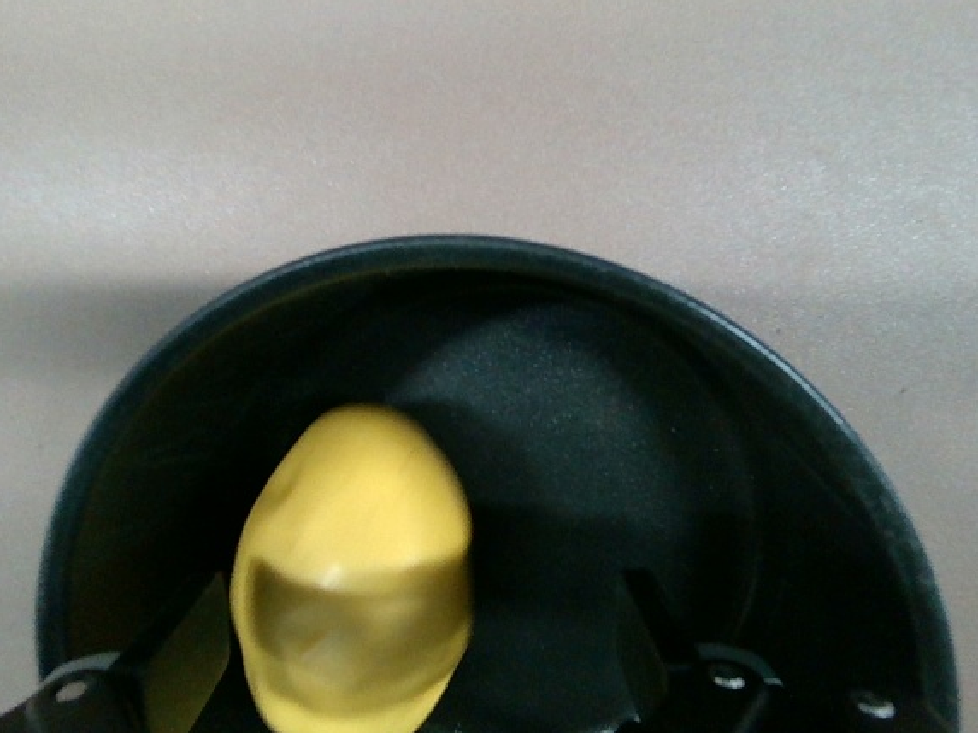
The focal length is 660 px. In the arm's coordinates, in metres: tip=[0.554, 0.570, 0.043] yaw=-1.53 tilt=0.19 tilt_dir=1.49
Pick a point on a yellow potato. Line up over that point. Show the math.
Yellow potato: at (349, 585)
Going straight down, the gripper lands at: (422, 581)
Error right in the image ≈ -0.012 m
Error up in the image ≈ 0.007 m
Image right, in the arm's axes = (cos(yaw), sin(yaw)) = (cos(-1.53), sin(-1.53)) = (0.041, -0.999)
Image up, in the arm's axes = (-sin(yaw), cos(yaw)) = (0.999, 0.041)
Move = error right × image right + error up × image up = -0.012 × (0.041, -0.999) + 0.007 × (0.999, 0.041) = (0.007, 0.012) m
Goal = tip + move = (0.554, 0.570) + (0.007, 0.012) = (0.561, 0.582) m
Length of the move = √(0.007² + 0.012²) = 0.014 m
Lined up already (within 0.02 m)? 0.014 < 0.02, so yes
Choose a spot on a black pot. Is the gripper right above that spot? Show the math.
Black pot: at (619, 431)
Going straight down, the gripper lands at: (422, 581)
Error right in the image ≈ 0.049 m
Error up in the image ≈ 0.031 m
Image right, in the arm's axes = (cos(yaw), sin(yaw)) = (cos(-1.53), sin(-1.53)) = (0.041, -0.999)
Image up, in the arm's axes = (-sin(yaw), cos(yaw)) = (0.999, 0.041)
Move = error right × image right + error up × image up = 0.049 × (0.041, -0.999) + 0.031 × (0.999, 0.041) = (0.033, -0.048) m
Goal = tip + move = (0.554, 0.570) + (0.033, -0.048) = (0.587, 0.522) m
Length of the move = √(0.033² + (-0.048)²) = 0.058 m
Lined up (within 0.02 m)? 0.058 ≥ 0.02, so no
